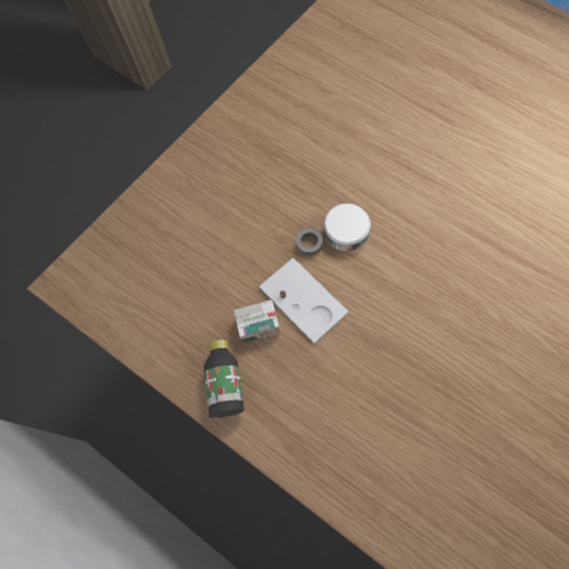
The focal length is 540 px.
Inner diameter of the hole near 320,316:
1.6 inches
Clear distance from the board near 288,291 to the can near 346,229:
2.7 inches
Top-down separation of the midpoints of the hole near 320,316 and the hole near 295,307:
1.8 inches
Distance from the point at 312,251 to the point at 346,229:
2.9 inches
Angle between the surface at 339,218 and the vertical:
90 degrees
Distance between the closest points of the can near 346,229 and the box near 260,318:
6.2 inches
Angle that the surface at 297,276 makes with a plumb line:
90 degrees
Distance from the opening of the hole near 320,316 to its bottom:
0.3 inches
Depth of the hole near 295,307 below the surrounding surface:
0.2 inches
